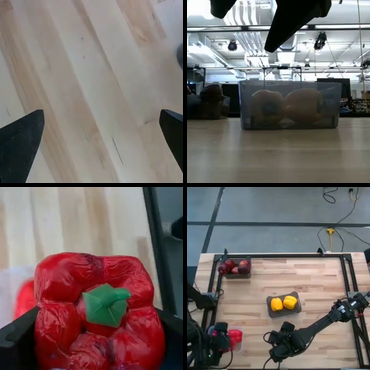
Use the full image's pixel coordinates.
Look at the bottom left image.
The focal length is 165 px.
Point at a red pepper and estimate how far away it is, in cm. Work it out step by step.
Position in the image: (98, 314)
Edge pixels: (39, 310), (155, 311)
Apparent size = √((155 - 39)² + (311 - 310)²) = 116 px
True size ≈ 5.5 cm
Depth = focal length · true size / apparent size = 165 · 5.5 / 116 = 7.8 cm
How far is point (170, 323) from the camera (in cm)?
7.4
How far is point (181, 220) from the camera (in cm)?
94.6
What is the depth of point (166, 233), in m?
1.04
